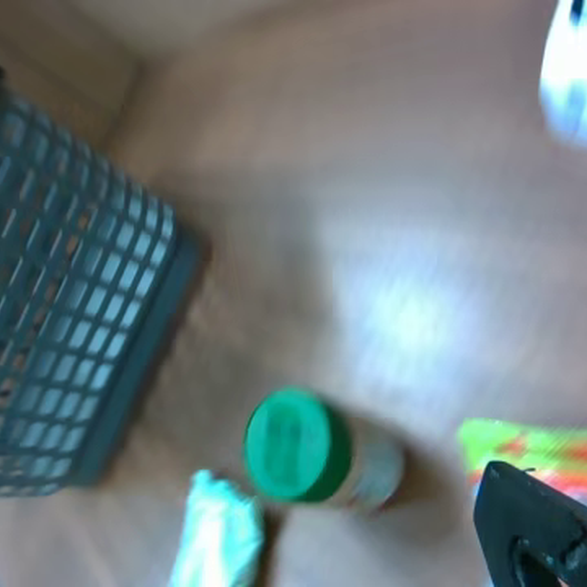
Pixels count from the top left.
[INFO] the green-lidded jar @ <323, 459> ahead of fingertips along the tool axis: 15.2 cm.
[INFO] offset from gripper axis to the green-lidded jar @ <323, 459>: Right by 5.3 cm, down by 13.1 cm.
